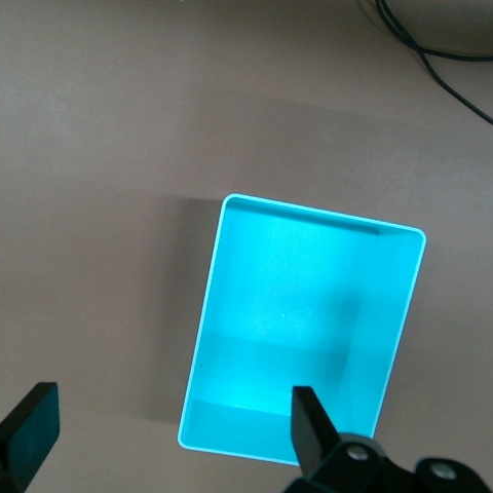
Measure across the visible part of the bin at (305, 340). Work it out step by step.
Real span ≈ 25.6 cm
Edge pixels: (201, 319), (394, 356)
Span in the image = sqrt((394 - 201)^2 + (356 - 319)^2) = 197 px
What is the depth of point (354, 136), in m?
0.540
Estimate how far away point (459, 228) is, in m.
0.561
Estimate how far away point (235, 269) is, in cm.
56.3
